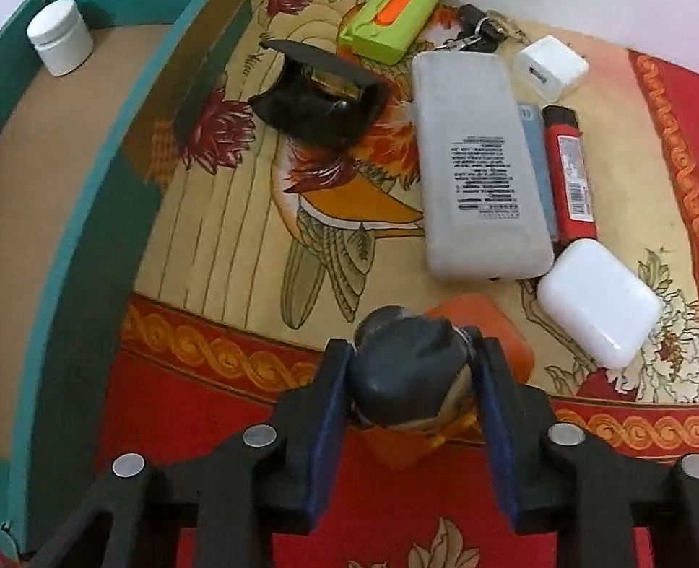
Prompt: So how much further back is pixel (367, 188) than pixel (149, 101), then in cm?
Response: Roughly 3.8 cm.

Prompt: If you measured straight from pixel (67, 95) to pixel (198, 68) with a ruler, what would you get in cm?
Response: Roughly 12.4 cm.

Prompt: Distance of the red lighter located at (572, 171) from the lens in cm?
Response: Roughly 20.7 cm.

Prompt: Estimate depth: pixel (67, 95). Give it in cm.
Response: Roughly 25.0 cm.

